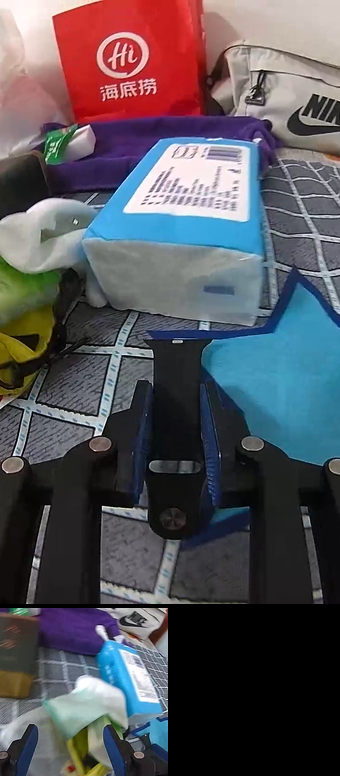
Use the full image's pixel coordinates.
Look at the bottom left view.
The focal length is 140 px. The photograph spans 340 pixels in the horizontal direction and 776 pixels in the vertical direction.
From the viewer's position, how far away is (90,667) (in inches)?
11.16

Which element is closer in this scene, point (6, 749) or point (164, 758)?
point (6, 749)

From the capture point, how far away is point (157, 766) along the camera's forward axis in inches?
2.78

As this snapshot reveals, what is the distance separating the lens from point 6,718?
0.159 meters

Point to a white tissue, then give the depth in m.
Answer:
[103,692], 0.183 m

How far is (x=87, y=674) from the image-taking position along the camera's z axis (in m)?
0.269

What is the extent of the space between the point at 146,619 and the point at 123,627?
0.109m

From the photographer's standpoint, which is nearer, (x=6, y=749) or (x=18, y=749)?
(x=18, y=749)

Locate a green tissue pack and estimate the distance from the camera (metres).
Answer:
[73, 713], 0.154 metres

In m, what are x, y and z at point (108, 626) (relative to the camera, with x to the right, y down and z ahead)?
(0.080, -0.202, 0.404)

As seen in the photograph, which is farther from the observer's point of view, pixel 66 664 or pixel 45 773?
pixel 66 664

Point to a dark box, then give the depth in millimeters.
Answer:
(5,655), 136 millimeters

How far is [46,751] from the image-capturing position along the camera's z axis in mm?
161

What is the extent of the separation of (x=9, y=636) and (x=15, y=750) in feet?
0.464

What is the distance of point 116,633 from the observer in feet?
1.250

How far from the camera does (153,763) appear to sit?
0.219 feet

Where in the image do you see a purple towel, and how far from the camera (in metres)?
(68, 627), 0.325 metres

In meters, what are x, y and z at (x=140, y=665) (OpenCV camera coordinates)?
(0.118, -0.055, 0.273)

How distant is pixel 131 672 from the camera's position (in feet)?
0.783

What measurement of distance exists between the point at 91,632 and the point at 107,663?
0.147 metres

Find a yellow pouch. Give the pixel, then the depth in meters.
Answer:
(86,764), 0.154 meters

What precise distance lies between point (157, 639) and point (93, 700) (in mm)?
748
